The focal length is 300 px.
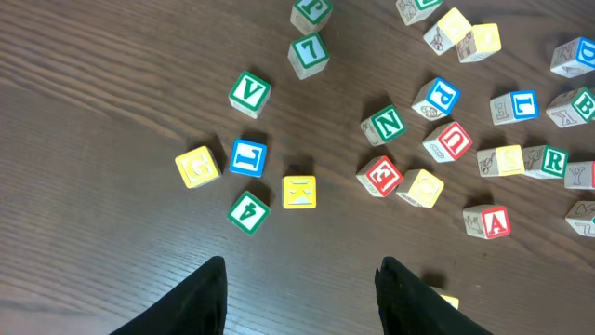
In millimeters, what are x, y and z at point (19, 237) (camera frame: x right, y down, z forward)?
(-259, 65, 276)

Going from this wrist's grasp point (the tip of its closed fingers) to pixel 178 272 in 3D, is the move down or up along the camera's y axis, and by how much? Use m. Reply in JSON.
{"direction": "down", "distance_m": 0.068}

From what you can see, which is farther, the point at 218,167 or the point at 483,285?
the point at 483,285

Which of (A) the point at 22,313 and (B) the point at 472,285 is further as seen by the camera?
(B) the point at 472,285

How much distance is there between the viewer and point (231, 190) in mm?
304

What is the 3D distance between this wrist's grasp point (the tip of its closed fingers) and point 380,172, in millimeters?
217

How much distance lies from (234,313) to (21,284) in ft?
0.641

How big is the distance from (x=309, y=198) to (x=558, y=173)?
0.896 feet

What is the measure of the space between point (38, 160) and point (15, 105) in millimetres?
56

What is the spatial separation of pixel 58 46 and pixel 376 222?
14.37 inches

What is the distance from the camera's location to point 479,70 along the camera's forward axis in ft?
1.148

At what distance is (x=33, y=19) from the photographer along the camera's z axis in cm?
28.9

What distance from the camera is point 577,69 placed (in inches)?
13.57

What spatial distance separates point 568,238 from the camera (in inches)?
13.87

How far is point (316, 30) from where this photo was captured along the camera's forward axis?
31.5 centimetres

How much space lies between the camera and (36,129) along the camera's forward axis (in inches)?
11.17

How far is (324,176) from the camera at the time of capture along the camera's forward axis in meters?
0.318

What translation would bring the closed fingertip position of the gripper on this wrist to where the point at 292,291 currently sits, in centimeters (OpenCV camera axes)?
(-0.7, 9.2, 21.1)

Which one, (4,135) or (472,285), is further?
(472,285)

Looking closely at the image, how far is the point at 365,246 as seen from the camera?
0.319m

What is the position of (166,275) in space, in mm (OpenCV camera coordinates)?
(-129, 105, 291)

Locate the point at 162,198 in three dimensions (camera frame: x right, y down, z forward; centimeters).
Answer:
(-13.5, 3.0, 29.5)

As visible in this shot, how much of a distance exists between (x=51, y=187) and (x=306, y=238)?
9.81 inches

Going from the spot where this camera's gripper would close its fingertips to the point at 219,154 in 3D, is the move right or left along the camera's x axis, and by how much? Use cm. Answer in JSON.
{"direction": "left", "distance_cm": 8.0}

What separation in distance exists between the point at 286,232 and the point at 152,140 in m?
0.162
